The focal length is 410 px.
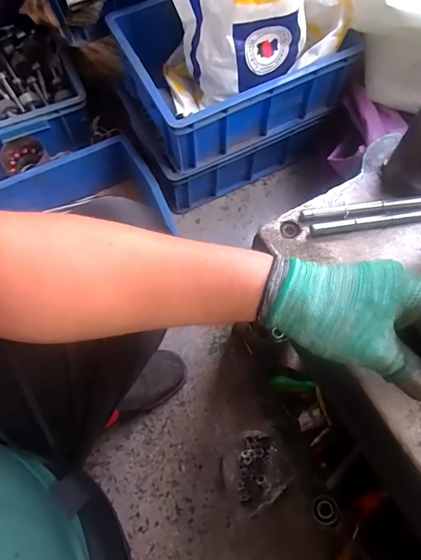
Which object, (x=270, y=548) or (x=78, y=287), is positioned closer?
(x=78, y=287)

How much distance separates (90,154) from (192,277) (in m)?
0.635

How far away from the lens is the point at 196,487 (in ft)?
2.457

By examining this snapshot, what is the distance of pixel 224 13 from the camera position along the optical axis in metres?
0.658

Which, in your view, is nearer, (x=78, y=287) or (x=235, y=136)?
(x=78, y=287)

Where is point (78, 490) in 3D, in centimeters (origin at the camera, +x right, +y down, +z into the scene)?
(-12.4, 19.8, 38.8)

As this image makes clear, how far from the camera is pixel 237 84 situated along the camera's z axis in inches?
30.03

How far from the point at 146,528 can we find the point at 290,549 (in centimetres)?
25.5

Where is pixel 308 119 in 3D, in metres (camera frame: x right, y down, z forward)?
(0.205, -0.335, 0.850)

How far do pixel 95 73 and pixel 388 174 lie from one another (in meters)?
0.742

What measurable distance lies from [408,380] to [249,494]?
1.719ft

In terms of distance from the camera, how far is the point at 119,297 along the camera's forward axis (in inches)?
12.45

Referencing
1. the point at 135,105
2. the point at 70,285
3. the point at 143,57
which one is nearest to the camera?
the point at 70,285

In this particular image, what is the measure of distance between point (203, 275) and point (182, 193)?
0.589 meters

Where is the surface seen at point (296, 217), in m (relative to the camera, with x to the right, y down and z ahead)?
(0.094, -0.068, 0.446)

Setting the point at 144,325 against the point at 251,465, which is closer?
the point at 144,325

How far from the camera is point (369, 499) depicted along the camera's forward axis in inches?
27.44

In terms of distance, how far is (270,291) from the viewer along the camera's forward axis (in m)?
0.289

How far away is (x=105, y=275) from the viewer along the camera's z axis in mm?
309

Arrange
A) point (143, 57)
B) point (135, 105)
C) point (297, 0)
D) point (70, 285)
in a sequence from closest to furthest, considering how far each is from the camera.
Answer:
point (70, 285)
point (297, 0)
point (143, 57)
point (135, 105)

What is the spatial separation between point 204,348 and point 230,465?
0.224 meters

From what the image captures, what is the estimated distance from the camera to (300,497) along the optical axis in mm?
733

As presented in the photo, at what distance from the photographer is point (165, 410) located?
79.4 centimetres
